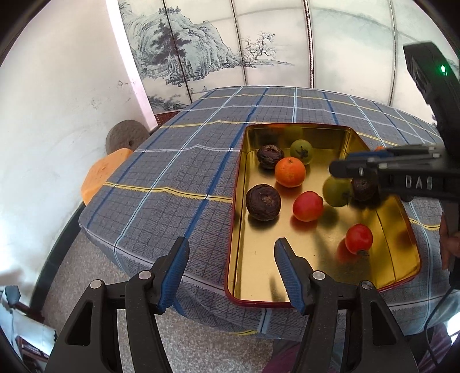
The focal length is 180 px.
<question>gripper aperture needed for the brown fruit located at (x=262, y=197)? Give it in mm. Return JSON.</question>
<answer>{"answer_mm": 38}</answer>
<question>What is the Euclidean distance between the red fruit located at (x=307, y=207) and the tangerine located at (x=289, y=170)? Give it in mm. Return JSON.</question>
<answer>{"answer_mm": 55}</answer>
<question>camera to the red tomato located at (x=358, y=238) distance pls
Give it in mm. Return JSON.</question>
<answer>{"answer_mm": 132}</answer>
